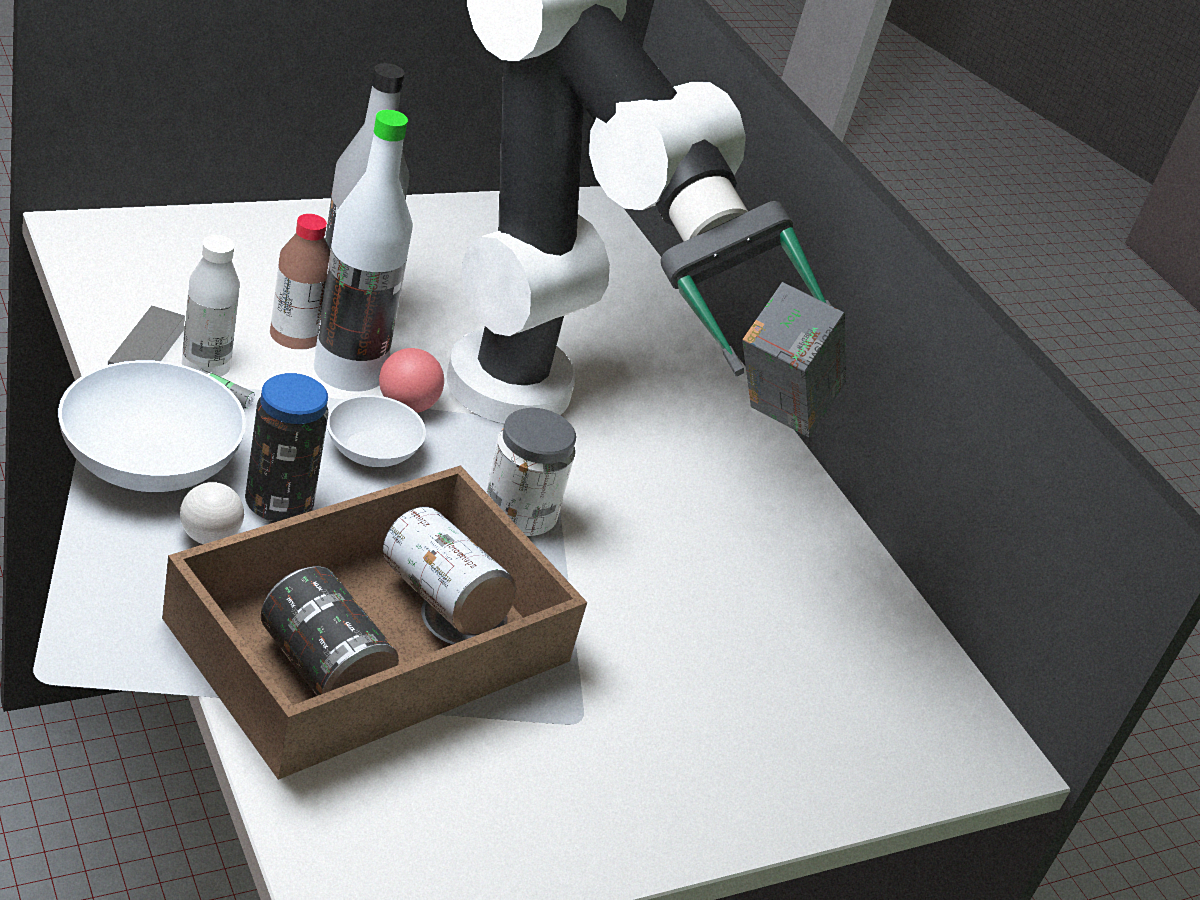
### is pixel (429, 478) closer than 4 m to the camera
Yep.

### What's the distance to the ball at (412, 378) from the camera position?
1.77 m.

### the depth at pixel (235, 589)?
I'd estimate 1.55 m.

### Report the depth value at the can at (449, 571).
The can at (449, 571) sits about 1.53 m away.

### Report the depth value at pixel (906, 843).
Estimated at 1.54 m.

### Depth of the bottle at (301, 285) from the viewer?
Close to 1.81 m.

